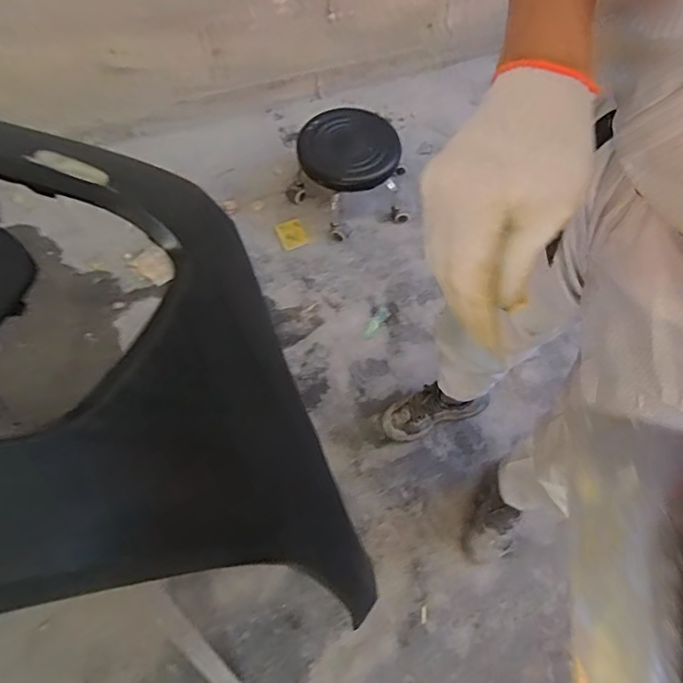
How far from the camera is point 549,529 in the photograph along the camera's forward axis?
3.554ft

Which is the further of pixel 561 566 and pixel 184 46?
pixel 184 46

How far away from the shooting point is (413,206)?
1.57 metres

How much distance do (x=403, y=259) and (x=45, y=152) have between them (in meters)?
1.11

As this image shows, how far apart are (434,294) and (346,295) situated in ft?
0.82

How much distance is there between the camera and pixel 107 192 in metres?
0.50

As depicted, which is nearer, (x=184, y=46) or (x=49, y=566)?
(x=49, y=566)

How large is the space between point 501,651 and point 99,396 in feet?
3.39

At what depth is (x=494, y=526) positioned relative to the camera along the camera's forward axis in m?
1.08

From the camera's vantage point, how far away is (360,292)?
1469 millimetres

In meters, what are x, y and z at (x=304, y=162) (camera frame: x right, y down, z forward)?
(-0.084, -0.488, 1.425)

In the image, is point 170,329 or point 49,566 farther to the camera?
point 170,329

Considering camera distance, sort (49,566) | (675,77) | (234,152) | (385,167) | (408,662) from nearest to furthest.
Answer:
(675,77) < (49,566) < (408,662) < (385,167) < (234,152)

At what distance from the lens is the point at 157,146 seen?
5.649ft

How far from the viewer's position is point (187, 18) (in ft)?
5.03

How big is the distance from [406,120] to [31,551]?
1.71 m

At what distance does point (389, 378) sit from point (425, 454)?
22.4 centimetres

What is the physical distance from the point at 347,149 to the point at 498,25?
900 millimetres

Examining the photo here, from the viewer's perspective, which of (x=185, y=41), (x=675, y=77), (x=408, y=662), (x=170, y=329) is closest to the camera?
(x=675, y=77)

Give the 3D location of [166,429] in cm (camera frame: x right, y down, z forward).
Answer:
(-13.9, 7.4, 44.7)

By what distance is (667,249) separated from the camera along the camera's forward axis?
386 mm

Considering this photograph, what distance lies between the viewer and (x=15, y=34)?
1449 mm

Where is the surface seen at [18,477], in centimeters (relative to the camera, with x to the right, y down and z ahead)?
(-20.1, 8.8, 36.0)
